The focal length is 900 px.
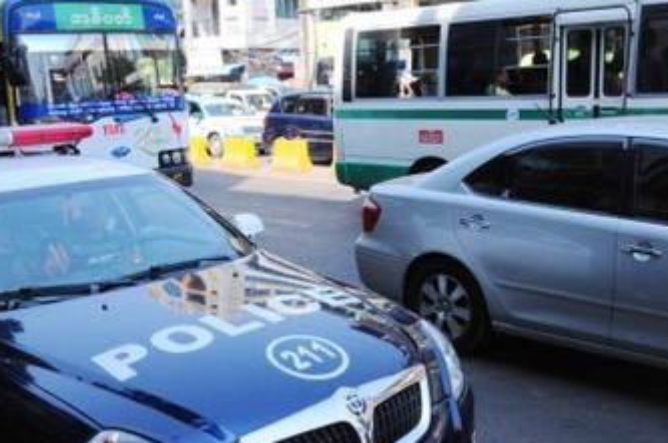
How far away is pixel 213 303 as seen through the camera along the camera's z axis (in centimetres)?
356

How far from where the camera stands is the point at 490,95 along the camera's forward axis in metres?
11.3

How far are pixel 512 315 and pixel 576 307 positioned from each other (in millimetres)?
452

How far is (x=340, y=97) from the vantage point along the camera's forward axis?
1326 cm

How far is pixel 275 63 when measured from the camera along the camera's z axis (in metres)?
44.1

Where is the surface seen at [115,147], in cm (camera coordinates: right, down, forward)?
(-290, -98, 1200)

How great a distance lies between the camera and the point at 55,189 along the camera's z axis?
4.12 m

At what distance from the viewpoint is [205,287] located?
3.74m

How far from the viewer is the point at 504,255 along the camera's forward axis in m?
5.45

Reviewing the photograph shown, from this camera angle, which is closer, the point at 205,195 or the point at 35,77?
the point at 35,77

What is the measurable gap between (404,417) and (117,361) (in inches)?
39.5

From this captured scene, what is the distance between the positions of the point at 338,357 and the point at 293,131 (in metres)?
17.5

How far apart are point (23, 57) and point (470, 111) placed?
5.60 m

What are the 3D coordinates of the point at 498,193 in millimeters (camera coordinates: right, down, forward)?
(1024, -172, 5624)

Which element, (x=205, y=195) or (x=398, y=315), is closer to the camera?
(x=398, y=315)

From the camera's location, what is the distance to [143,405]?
2.79 meters

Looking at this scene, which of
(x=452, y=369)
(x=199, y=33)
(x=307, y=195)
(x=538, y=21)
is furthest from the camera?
(x=199, y=33)

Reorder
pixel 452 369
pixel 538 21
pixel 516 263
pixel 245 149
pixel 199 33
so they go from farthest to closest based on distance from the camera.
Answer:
pixel 199 33 → pixel 245 149 → pixel 538 21 → pixel 516 263 → pixel 452 369

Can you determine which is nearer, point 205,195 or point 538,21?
point 538,21

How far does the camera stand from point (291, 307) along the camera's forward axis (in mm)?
3558

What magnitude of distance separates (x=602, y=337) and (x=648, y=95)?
18.2 ft

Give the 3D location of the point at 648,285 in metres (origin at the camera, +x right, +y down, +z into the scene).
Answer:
(1.67, 0.34, 4.78)

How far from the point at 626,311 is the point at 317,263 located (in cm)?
449
